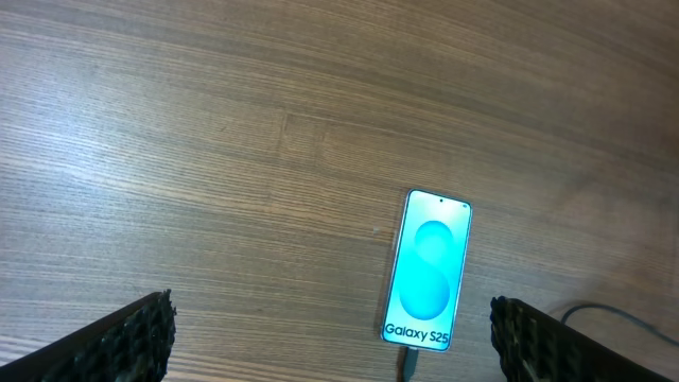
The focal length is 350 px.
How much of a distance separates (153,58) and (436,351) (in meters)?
0.376

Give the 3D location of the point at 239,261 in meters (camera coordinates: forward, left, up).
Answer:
(0.300, 0.088, -0.061)

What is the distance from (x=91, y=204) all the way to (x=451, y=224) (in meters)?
0.320

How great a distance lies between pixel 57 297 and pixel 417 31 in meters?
0.408

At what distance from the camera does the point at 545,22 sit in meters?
0.405

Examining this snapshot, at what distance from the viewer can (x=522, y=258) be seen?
36.3 cm

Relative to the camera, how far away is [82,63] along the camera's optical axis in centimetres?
28.9

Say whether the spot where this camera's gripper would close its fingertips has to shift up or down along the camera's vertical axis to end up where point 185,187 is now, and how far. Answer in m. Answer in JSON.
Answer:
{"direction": "up", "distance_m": 0.038}

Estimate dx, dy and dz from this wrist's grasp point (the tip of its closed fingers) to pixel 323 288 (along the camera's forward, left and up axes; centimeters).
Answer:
(21.8, 1.5, -5.4)

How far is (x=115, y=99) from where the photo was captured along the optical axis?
0.292 metres

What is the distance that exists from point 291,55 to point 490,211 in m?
0.257

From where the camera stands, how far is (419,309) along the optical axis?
1.063 feet

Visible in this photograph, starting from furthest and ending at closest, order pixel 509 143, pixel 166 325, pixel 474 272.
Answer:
pixel 509 143 → pixel 474 272 → pixel 166 325

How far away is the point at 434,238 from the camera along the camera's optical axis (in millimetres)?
335

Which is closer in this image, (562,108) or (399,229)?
(399,229)

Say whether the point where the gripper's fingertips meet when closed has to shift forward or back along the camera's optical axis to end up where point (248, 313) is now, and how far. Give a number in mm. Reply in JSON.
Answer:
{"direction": "forward", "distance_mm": 202}

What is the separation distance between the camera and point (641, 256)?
1.310 feet

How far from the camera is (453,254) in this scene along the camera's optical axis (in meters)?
0.337

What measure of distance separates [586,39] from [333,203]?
376 millimetres

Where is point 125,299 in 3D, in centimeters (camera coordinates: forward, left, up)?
(27.7, 17.4, -8.8)

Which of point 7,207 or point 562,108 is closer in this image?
point 7,207

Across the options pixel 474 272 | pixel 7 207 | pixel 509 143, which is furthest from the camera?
pixel 509 143

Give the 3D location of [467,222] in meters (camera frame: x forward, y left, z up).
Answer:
(0.343, -0.127, -0.030)

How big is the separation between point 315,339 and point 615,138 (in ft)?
1.372

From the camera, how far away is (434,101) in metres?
0.360

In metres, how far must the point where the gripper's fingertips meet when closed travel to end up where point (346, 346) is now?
0.242

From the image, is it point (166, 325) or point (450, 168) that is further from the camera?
point (450, 168)
